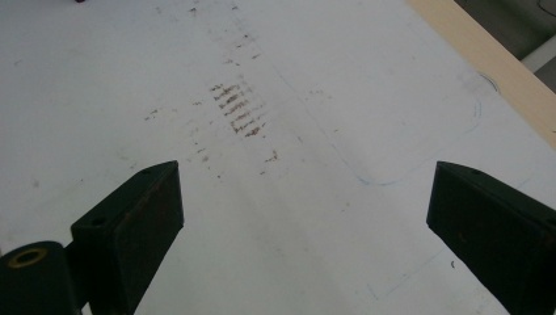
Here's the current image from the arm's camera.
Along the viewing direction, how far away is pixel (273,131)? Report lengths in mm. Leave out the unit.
293
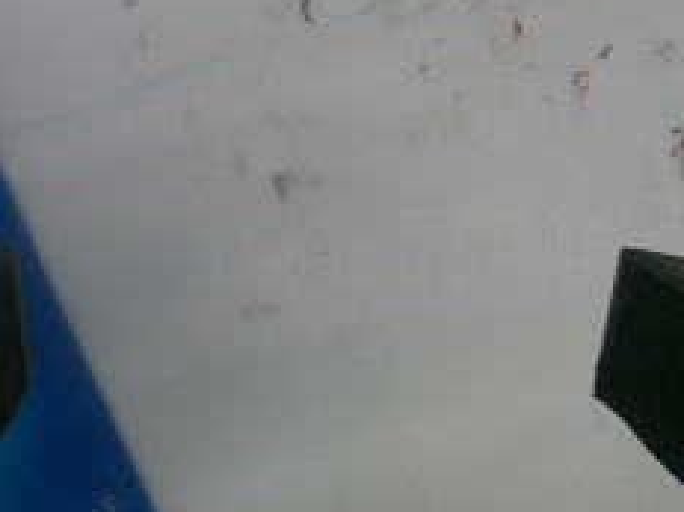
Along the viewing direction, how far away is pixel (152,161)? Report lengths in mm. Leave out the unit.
188
